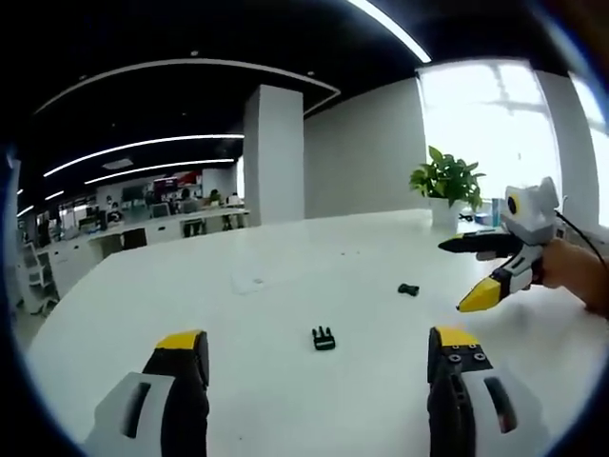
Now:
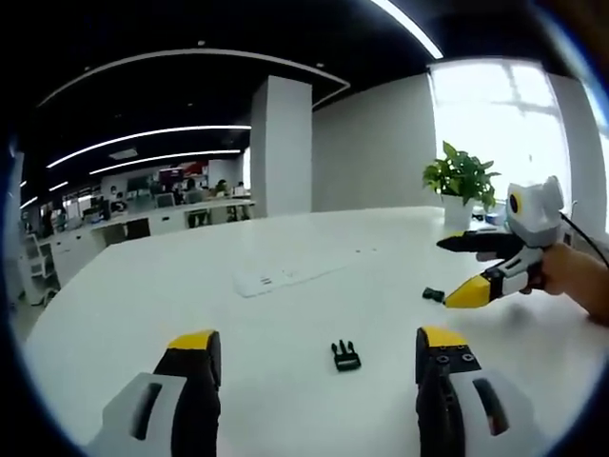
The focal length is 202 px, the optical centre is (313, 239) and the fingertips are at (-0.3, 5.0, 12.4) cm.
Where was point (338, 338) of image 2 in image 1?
[321, 329]
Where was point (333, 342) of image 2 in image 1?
[315, 333]
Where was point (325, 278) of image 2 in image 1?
[313, 277]
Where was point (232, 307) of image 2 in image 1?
[225, 309]
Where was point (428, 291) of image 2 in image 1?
[403, 287]
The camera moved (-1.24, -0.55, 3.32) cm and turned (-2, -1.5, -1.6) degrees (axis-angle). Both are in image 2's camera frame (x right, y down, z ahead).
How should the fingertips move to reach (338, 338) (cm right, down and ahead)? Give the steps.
Same point in image 1: (321, 329)
Lens distortion: too large to triangulate
Depth: about 16.5 cm
Right of the camera: about 2.2 cm
Down from the camera: about 8.8 cm
Offset = (right, down, depth) - fingertips = (2.2, 8.8, 16.5) - (-0.3, 5.0, 12.4) = (2.5, 3.8, 4.1) cm
If I closed now, would that point be between the fingertips? no
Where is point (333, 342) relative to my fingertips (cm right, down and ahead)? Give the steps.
Same point in image 1: (315, 333)
Lens distortion: too large to triangulate
Depth: about 16.0 cm
Right of the camera: about 1.7 cm
Down from the camera: about 9.0 cm
Offset = (right, down, depth) - fingertips = (1.7, 9.0, 16.0) - (-0.3, 5.0, 12.4) = (2.0, 4.0, 3.6) cm
If I closed now, would that point be between the fingertips? no
